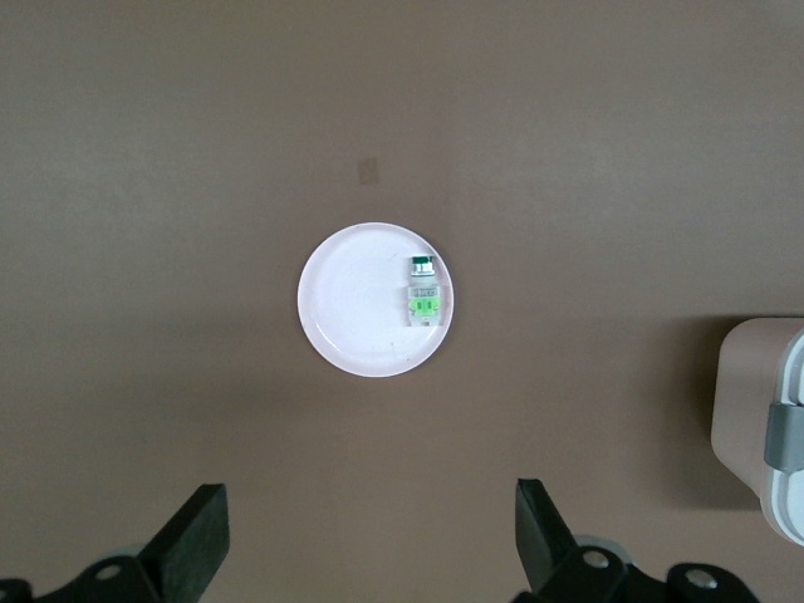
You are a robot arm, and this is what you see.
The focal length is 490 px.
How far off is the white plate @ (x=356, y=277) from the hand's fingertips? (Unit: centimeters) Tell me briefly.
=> 43.7 cm.
